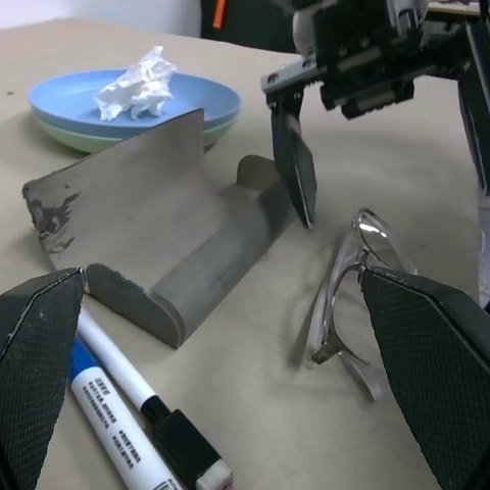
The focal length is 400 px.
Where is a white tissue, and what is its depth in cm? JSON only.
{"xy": [141, 89], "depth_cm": 33.2}
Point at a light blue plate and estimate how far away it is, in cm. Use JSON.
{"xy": [61, 101], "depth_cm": 35.7}
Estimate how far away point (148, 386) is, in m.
0.147
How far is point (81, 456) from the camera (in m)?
0.129
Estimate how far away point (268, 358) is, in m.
0.162
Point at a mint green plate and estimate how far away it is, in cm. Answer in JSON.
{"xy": [87, 143], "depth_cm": 28.3}
